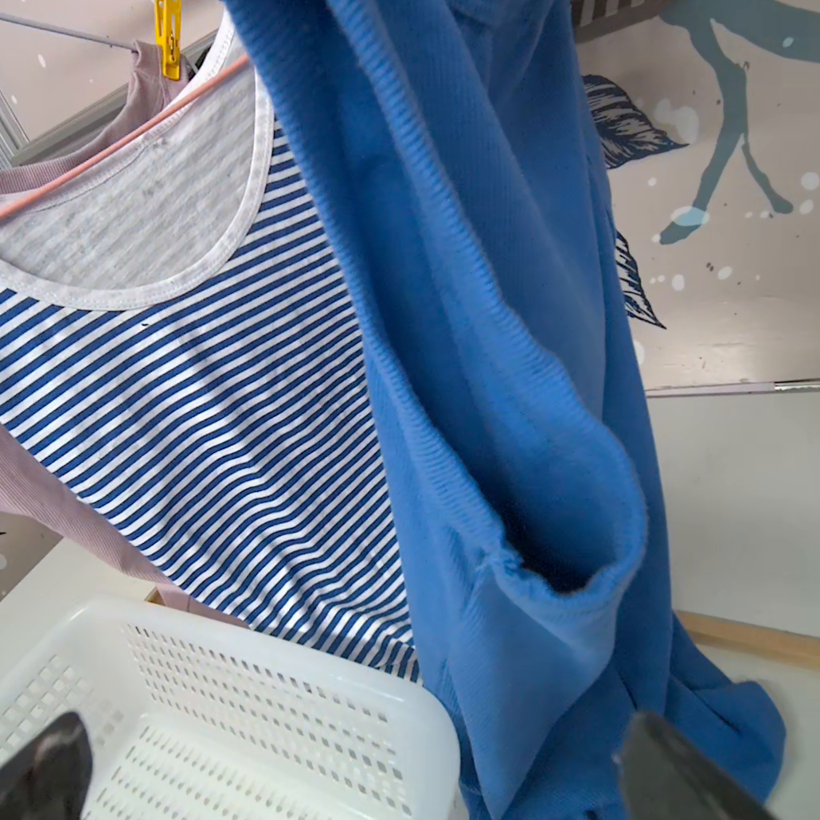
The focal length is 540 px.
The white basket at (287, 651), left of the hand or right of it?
left
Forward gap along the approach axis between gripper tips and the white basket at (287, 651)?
17.4 cm
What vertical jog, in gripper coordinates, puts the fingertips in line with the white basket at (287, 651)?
17.0 cm down
